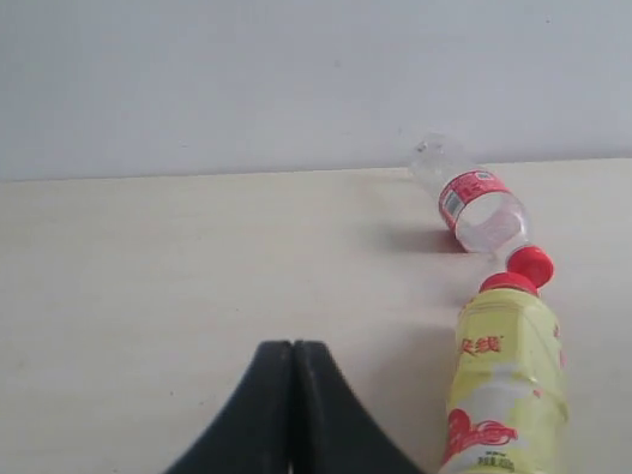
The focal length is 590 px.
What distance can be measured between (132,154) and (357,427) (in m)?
0.624

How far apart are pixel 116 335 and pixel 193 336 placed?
0.186 feet

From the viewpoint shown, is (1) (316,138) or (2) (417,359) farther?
(1) (316,138)

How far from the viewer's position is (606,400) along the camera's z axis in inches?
15.50

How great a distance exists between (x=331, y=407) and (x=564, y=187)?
0.652 meters

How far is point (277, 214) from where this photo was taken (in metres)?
0.602

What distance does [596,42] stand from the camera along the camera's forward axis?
27.02 inches

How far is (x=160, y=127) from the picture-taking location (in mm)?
647

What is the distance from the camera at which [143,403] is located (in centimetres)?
37.6

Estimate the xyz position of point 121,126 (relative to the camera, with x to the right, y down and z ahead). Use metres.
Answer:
(-0.213, -0.121, 0.639)

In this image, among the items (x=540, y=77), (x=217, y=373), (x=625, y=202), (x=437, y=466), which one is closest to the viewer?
(x=437, y=466)

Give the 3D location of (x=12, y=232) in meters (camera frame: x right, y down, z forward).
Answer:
(-0.289, -0.005, 0.555)

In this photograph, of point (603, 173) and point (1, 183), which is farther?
point (603, 173)

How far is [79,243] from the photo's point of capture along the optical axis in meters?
0.541

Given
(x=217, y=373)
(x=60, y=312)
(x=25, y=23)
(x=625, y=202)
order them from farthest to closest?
(x=625, y=202), (x=25, y=23), (x=60, y=312), (x=217, y=373)

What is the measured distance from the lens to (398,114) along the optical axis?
0.690 m

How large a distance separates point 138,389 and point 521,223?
327 millimetres

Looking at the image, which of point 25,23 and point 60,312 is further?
point 25,23

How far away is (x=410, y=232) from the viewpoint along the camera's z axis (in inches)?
22.65

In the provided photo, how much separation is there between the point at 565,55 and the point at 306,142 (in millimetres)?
310

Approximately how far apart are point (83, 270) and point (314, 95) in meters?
0.315

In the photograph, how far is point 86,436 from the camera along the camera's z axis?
0.353 m

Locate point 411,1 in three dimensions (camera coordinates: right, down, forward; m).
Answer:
(0.100, -0.247, 0.624)
